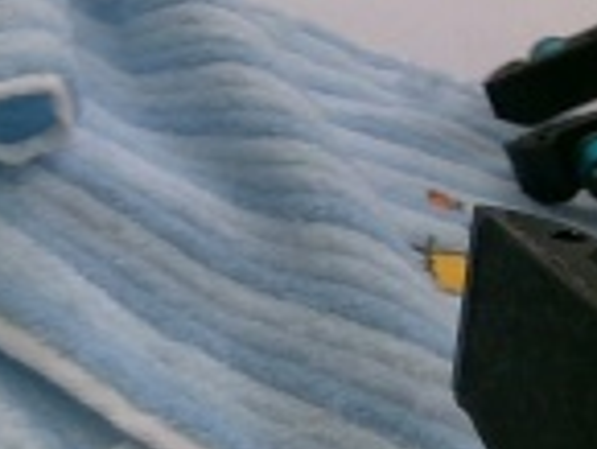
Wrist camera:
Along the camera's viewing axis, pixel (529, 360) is 93 millimetres out.
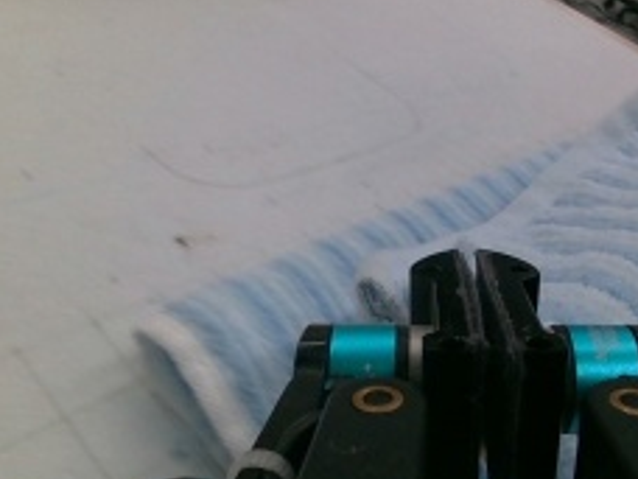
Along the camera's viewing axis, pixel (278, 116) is 290 millimetres out.
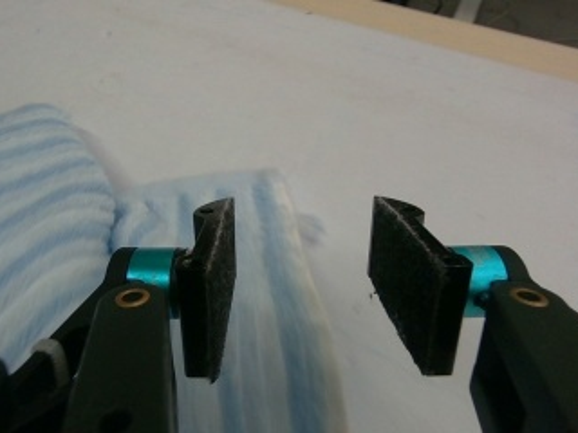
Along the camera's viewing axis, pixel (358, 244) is 177 millimetres out.
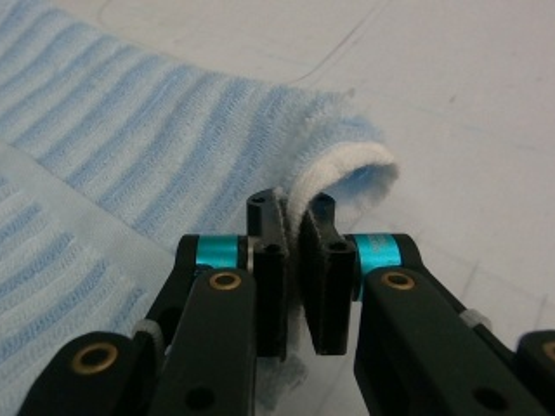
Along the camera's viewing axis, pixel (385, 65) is 180 millimetres out.
